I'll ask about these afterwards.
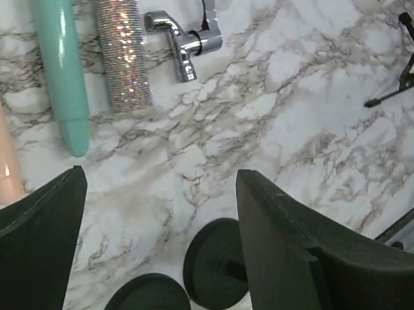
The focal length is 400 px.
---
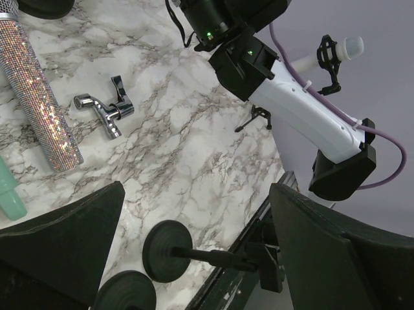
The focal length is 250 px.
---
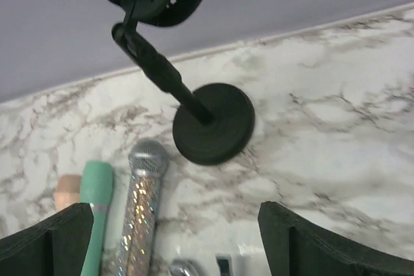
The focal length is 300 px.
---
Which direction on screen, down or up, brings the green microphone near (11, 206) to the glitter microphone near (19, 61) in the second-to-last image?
up

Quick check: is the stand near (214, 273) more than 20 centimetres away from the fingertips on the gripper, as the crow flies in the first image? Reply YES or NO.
YES

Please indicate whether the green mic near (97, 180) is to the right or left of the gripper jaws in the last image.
left

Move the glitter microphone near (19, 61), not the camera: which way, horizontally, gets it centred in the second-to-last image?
right

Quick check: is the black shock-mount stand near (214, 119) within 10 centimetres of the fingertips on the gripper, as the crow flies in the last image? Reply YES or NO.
NO

